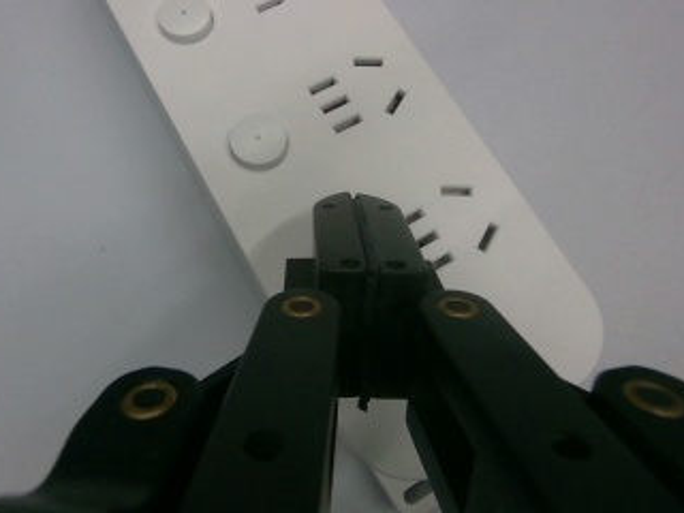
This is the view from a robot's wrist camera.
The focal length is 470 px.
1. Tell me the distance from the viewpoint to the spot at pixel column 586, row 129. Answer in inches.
approximately 6.4 inches
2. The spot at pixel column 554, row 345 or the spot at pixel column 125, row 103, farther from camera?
the spot at pixel column 125, row 103
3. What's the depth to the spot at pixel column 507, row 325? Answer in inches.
approximately 2.9 inches
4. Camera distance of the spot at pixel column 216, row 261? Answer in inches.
approximately 5.5 inches
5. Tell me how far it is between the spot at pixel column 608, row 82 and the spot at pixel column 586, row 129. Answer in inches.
approximately 0.9 inches
